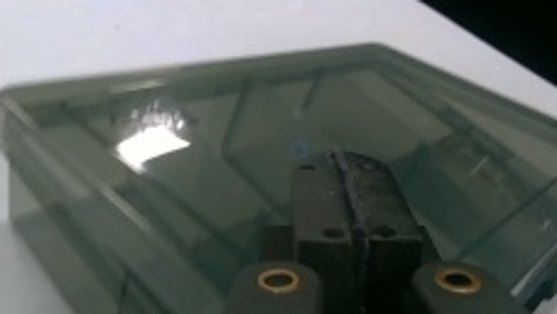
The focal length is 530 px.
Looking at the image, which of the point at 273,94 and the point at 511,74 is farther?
the point at 511,74

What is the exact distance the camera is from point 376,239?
0.079m

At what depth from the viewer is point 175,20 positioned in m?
0.337

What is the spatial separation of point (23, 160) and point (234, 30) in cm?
22.8

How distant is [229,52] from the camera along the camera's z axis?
1.083 feet

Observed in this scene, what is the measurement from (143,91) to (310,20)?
0.251 metres

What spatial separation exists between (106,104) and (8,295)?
0.066 m

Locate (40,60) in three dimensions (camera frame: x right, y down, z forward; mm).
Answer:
(-112, -45, 253)

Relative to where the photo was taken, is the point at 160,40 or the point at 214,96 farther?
the point at 160,40

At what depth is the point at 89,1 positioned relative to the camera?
0.317 m

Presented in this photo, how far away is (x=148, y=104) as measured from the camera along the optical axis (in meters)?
0.186

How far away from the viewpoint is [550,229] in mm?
191

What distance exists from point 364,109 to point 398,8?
1.025ft

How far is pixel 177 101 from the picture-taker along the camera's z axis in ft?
0.640

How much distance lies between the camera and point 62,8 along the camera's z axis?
0.981ft

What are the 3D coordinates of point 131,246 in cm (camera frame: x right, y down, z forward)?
(-3.4, 2.1, 12.4)

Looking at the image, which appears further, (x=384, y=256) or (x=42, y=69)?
(x=42, y=69)
